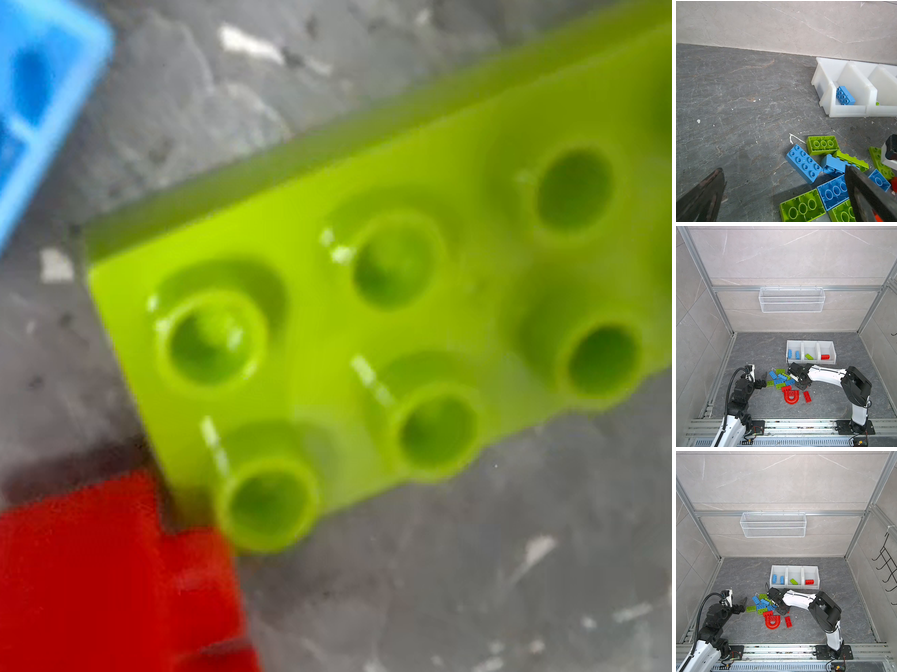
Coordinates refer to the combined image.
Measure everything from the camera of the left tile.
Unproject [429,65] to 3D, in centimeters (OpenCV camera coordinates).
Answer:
(0.8, -2.4, 8.5)

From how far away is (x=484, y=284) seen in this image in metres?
0.085

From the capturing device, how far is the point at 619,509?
117 millimetres

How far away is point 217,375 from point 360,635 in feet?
0.156

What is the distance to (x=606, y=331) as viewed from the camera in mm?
92

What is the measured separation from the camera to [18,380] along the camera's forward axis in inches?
3.36

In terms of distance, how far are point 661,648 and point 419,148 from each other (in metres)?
0.080

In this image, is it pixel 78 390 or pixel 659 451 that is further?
pixel 659 451

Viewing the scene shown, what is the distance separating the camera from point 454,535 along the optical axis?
0.363 feet

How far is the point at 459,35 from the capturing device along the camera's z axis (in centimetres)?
8.4

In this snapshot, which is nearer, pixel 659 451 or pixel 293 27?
pixel 293 27

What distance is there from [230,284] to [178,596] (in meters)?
0.026

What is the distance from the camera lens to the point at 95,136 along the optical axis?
0.254 ft

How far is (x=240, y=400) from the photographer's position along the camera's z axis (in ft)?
0.267

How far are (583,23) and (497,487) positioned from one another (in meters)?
0.049

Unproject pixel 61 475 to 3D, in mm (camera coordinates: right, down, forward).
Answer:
(-28, 13, 91)
